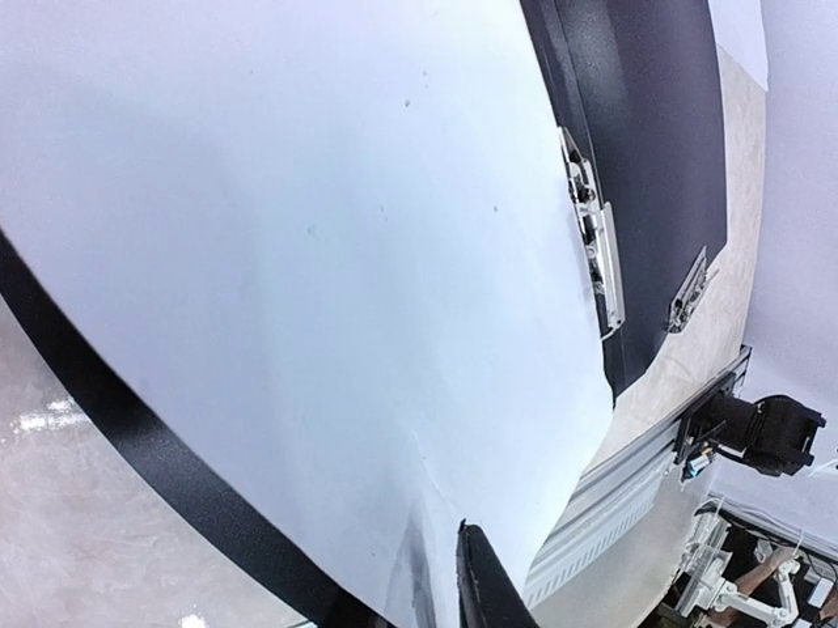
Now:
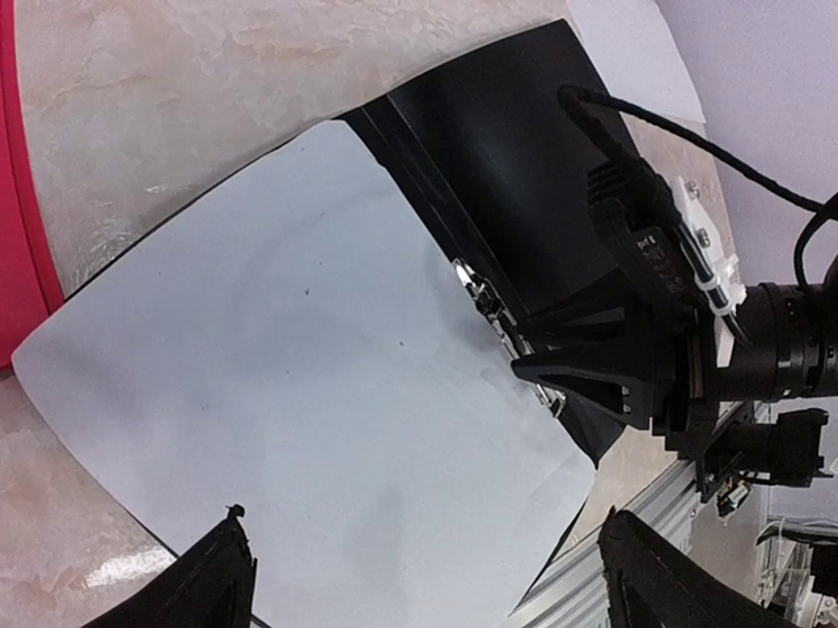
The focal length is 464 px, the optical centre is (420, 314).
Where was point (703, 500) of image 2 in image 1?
[676, 461]
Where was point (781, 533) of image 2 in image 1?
[718, 511]
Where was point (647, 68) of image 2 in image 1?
[737, 17]
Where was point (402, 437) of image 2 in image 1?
[462, 328]
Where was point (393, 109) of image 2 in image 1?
out of view
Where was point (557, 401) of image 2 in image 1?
[610, 322]
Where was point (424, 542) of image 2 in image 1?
[451, 464]
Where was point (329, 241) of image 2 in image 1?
[436, 47]
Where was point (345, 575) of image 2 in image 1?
[354, 498]
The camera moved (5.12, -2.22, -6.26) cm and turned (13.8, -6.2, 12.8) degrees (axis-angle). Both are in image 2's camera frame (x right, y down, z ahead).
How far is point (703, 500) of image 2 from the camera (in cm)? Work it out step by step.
Match in image 1: (676, 461)
Lens distortion: too large to triangulate
Depth ≈ 43.7 cm
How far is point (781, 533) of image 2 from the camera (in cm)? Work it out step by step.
Match in image 1: (718, 511)
Lens distortion: too large to triangulate
Depth ≈ 56.7 cm
